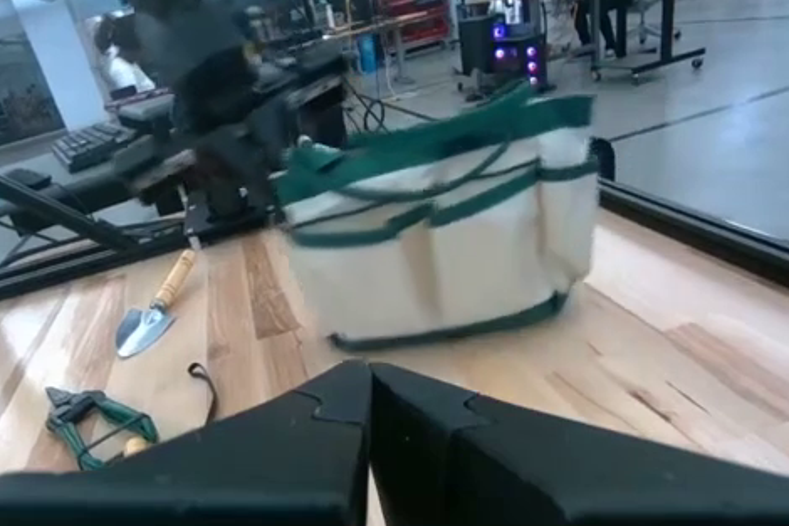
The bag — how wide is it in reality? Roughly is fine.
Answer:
about 20 cm
